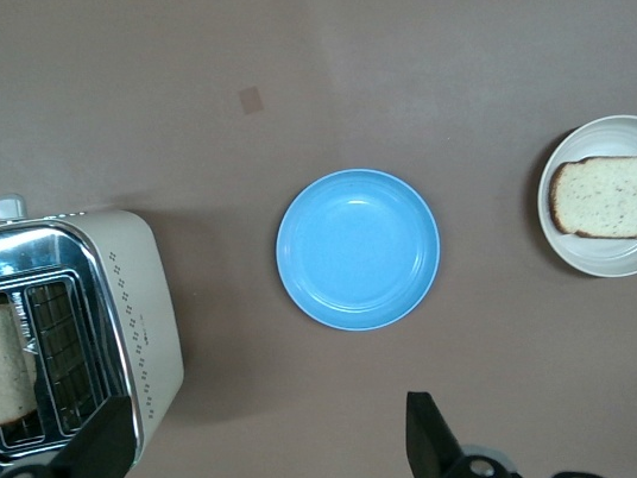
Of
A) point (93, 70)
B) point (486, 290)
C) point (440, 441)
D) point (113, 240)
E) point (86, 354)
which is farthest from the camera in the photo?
point (486, 290)

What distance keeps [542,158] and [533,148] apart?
0.061 feet

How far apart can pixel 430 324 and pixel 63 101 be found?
539 mm

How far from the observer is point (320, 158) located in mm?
572

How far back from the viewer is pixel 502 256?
0.60 meters

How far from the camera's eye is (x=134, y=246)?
48.3cm

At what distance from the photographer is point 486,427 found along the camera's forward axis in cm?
62.5

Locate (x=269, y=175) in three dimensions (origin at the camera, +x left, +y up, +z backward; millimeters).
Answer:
(62, 79, -571)

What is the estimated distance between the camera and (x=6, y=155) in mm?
550

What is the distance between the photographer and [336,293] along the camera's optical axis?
582 mm

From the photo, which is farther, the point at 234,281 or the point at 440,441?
the point at 234,281

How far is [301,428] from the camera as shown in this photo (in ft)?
2.01

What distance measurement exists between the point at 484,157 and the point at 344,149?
177 millimetres

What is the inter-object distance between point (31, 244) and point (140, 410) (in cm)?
17.8

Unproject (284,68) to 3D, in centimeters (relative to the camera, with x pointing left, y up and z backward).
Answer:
(4.1, 20.8, -55.6)

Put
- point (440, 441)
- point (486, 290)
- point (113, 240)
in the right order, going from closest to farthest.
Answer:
point (440, 441) → point (113, 240) → point (486, 290)

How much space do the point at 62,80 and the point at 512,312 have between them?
0.64 meters

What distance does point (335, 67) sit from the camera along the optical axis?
1.836ft

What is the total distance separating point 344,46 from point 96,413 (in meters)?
0.52

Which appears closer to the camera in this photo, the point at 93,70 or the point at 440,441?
the point at 440,441

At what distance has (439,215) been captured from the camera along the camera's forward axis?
23.19 inches

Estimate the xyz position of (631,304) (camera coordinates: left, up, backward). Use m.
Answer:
(-0.410, -0.086, -0.616)

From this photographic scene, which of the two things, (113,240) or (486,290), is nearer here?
(113,240)
